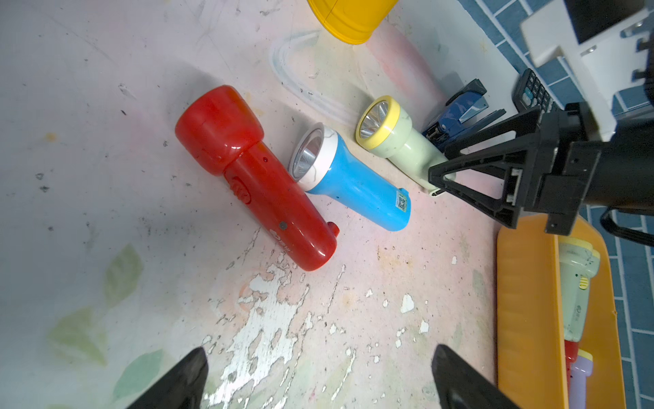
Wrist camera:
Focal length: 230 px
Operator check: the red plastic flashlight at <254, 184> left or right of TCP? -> left
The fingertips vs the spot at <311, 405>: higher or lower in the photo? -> higher
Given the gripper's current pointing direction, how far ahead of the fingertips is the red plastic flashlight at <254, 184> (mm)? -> 74
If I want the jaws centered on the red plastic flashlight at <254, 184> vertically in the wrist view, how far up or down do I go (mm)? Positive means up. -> +41
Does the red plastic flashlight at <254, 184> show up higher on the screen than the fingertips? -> yes
